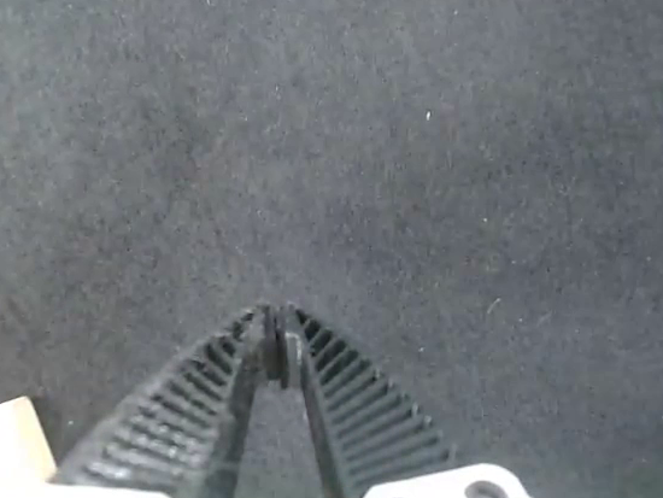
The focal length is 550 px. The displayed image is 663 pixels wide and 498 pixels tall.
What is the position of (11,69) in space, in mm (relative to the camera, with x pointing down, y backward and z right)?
(-50, -149, -88)

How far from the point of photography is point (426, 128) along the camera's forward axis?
0.14m

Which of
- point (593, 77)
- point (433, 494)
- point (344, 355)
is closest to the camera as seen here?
point (433, 494)

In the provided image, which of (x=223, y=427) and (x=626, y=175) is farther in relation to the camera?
(x=626, y=175)

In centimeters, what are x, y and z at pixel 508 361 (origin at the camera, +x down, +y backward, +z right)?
(2.9, -14.6, 4.6)

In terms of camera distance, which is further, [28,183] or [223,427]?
[28,183]

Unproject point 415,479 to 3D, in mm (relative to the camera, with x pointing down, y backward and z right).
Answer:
(33, -79, 12)

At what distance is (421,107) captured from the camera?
14.3 centimetres

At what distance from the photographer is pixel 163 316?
0.497ft

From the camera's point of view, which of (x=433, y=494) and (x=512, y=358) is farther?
(x=512, y=358)

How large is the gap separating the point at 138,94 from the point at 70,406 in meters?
0.09

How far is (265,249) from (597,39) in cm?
10.0

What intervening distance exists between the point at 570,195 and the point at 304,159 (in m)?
0.07

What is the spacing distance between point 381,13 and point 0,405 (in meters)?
0.15

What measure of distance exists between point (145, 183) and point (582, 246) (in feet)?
0.38

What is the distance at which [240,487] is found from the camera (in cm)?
15.4

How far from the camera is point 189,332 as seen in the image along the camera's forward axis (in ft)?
0.50

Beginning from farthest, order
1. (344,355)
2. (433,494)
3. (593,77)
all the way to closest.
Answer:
(593,77), (344,355), (433,494)

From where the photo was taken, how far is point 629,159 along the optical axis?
0.14 m

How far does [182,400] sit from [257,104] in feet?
0.27

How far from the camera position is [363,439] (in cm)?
8.8

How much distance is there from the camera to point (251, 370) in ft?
0.36

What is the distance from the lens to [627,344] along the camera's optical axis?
143mm
